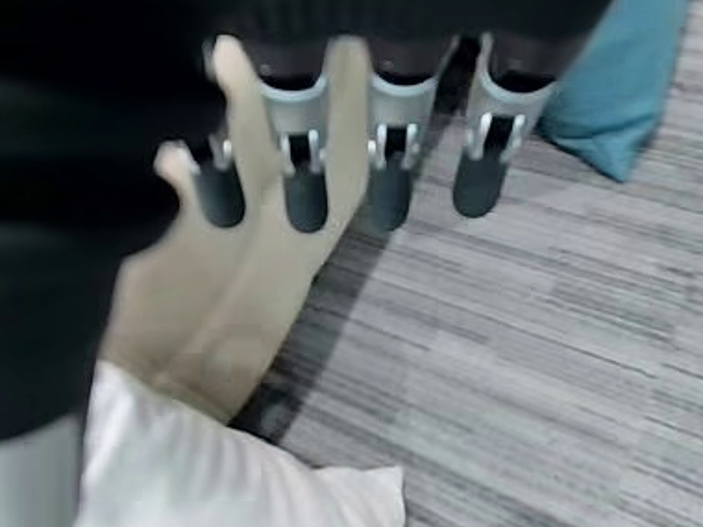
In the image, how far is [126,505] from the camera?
1.066 feet

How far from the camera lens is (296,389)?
0.67 metres

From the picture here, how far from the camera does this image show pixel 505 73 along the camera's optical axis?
116 mm

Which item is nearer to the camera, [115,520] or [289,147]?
[289,147]

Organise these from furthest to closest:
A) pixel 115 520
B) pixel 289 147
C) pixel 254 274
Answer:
pixel 254 274 → pixel 115 520 → pixel 289 147

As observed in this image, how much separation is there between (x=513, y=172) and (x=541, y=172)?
33mm

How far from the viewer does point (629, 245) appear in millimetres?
656

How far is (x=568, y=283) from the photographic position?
654 millimetres

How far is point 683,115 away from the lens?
711mm

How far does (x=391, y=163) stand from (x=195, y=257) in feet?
1.09

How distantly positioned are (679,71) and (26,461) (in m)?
0.84

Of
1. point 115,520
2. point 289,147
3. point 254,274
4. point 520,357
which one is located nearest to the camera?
point 289,147

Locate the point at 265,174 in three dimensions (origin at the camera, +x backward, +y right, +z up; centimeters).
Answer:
(-51.7, -7.5, 7.6)

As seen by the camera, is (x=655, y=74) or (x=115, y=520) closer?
(x=115, y=520)

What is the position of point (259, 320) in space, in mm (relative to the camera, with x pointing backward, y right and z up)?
(-576, -91, -57)

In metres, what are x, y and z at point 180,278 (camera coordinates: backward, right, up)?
(-0.462, -0.135, -0.012)

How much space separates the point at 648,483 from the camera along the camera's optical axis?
0.54m

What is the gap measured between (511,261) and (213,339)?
0.36 meters

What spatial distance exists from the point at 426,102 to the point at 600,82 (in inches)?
22.12

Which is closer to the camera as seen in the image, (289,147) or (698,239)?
(289,147)

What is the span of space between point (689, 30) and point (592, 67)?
232 mm

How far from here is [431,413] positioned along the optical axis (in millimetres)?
621

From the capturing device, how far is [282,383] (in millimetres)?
679
